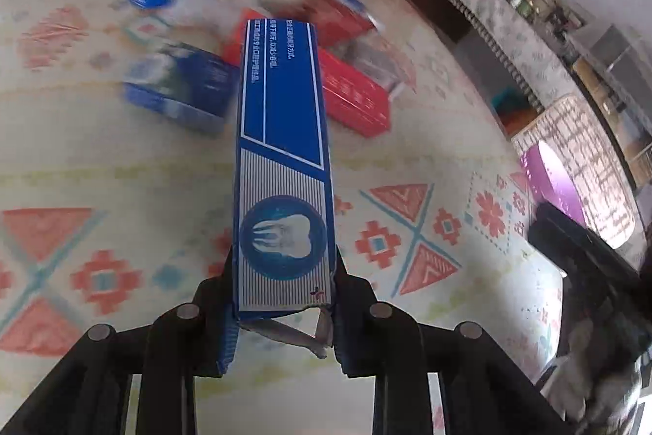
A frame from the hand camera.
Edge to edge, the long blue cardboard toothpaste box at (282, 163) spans 0.032 m.
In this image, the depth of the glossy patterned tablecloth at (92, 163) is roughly 0.152 m.
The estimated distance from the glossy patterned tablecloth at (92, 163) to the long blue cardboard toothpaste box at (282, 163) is 0.126 m.
